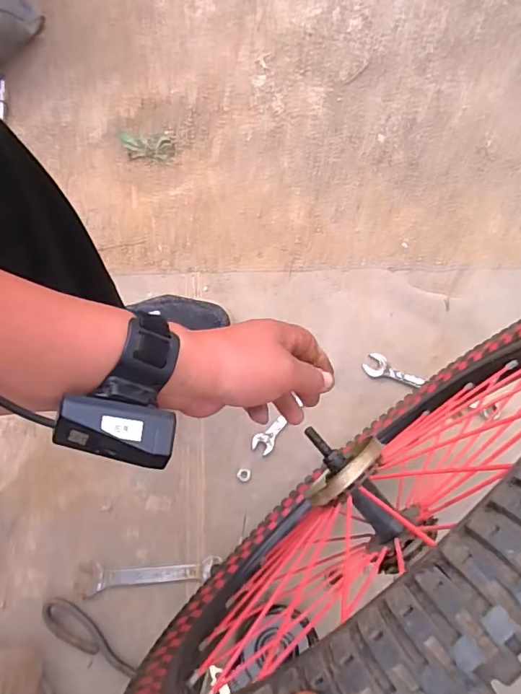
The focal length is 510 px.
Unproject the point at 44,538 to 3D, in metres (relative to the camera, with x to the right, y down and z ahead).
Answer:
(-0.272, 0.241, 0.641)

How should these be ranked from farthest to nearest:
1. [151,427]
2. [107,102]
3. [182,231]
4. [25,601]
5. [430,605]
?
[107,102] > [182,231] > [25,601] > [151,427] > [430,605]

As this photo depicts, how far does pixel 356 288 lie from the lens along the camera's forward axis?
2.572 feet

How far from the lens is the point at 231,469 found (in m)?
0.688

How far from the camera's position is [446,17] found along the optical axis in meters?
0.960

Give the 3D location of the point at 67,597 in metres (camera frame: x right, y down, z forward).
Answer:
(-0.231, 0.300, 0.611)

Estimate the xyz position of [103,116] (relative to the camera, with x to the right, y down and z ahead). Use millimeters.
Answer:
(-270, -397, 879)

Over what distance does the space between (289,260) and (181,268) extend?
167 millimetres

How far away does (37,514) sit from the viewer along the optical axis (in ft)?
2.151

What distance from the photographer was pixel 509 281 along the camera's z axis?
0.791 m

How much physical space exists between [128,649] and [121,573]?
84 millimetres

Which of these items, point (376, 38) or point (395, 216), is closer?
point (395, 216)

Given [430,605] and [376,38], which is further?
[376,38]

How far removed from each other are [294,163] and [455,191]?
27.2 centimetres

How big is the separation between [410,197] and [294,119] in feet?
0.802

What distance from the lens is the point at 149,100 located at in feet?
2.916

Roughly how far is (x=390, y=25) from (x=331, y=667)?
1.058 meters

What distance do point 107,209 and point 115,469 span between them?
41.3 cm

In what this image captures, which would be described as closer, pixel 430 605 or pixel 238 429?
pixel 430 605

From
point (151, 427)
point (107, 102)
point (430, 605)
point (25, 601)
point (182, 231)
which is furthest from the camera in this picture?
point (107, 102)

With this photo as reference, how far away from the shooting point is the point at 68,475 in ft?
2.176

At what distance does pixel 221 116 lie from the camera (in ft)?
2.928

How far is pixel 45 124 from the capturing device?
2.839 feet
